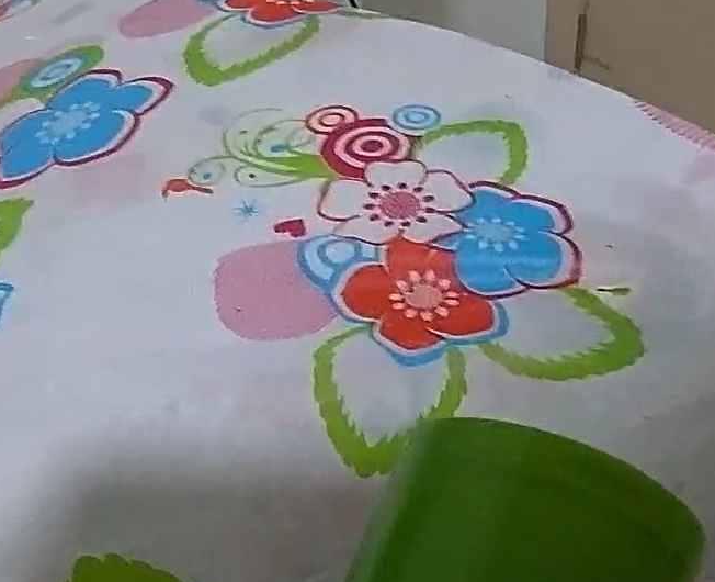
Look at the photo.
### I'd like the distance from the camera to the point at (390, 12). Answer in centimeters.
101.4 cm.

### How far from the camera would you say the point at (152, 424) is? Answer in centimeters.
15.5 cm.

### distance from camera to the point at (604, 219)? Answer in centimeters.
18.1 cm.

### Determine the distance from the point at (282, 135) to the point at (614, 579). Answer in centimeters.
18.3 cm.

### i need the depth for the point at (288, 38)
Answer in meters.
0.279 m.

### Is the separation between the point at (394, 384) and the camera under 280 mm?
Yes.

